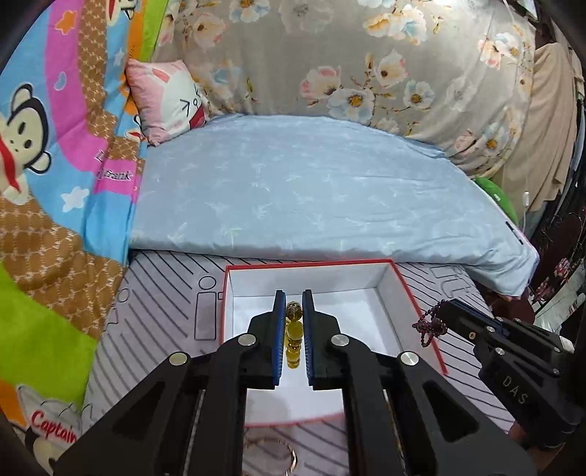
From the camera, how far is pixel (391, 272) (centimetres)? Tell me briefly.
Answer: Pixel (391, 272) is at a depth of 29.9 cm.
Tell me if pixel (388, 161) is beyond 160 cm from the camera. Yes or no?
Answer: No.
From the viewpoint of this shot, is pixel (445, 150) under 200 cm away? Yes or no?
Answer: Yes.
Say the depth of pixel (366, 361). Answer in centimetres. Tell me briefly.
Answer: The camera is separated from pixel (366, 361) by 6.1 cm.
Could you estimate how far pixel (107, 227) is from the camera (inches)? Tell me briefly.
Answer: In camera coordinates, pixel (107, 227) has a depth of 11.5 in.
